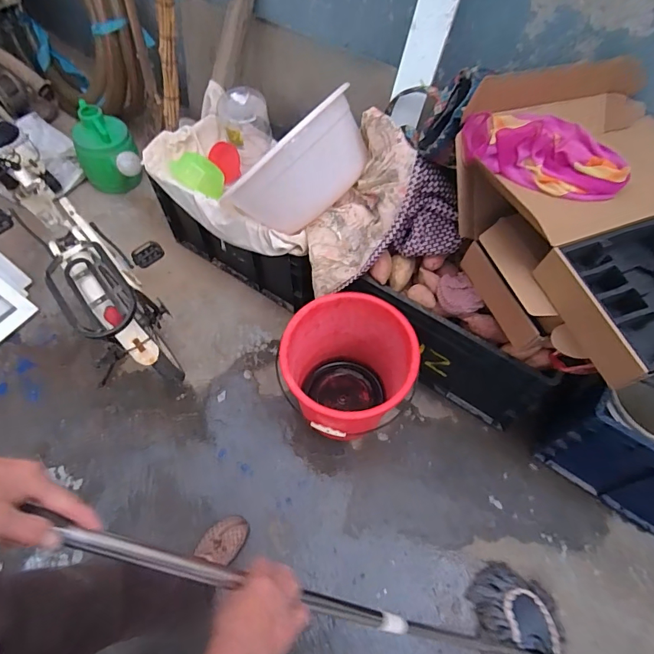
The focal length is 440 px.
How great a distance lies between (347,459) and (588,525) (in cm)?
64.0

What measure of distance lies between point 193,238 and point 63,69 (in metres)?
1.24

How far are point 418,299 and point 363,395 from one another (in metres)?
0.39

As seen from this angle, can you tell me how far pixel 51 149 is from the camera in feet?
5.94

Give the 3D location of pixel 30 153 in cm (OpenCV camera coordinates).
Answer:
(-101.1, -59.1, 148.7)

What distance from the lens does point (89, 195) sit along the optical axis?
1702 millimetres

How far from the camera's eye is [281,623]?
1.573 feet

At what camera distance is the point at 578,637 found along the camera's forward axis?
988mm

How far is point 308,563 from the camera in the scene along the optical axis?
1051mm

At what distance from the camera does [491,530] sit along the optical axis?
110.6cm

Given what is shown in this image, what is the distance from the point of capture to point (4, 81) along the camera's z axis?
1.78 m

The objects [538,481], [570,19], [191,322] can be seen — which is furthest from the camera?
[191,322]

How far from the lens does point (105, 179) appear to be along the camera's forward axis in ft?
5.42

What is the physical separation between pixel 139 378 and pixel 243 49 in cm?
106.5

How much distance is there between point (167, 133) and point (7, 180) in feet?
1.61

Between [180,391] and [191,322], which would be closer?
[180,391]

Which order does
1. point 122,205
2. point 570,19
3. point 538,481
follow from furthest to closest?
point 122,205, point 538,481, point 570,19

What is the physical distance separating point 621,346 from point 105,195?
1763 mm

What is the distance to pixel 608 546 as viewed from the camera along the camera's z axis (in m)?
1.10

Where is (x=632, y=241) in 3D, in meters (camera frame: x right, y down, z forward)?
(0.611, -0.172, 0.873)

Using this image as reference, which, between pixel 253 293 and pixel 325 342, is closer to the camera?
pixel 325 342

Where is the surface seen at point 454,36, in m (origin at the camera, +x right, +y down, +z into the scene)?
(0.320, -0.731, 1.098)

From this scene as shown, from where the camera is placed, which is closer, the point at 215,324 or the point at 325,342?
the point at 325,342
